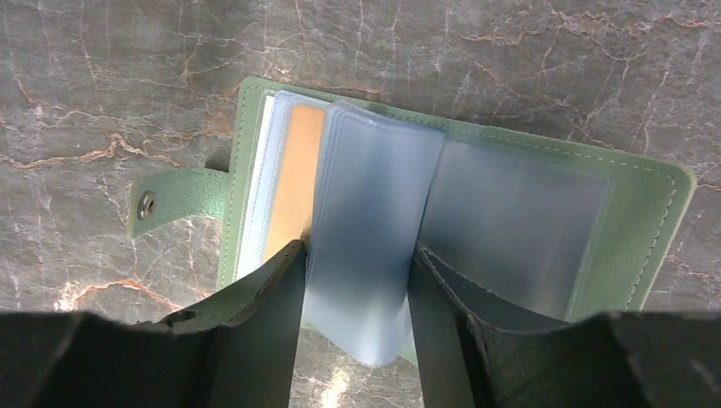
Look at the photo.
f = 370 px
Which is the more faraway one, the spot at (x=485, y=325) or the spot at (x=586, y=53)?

The spot at (x=586, y=53)

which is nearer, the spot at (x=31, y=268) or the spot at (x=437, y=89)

The spot at (x=437, y=89)

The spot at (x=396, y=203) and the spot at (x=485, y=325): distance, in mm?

65 mm

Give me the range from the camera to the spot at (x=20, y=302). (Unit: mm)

178 mm

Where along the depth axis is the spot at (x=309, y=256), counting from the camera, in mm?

137 mm

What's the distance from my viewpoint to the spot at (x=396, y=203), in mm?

123 mm

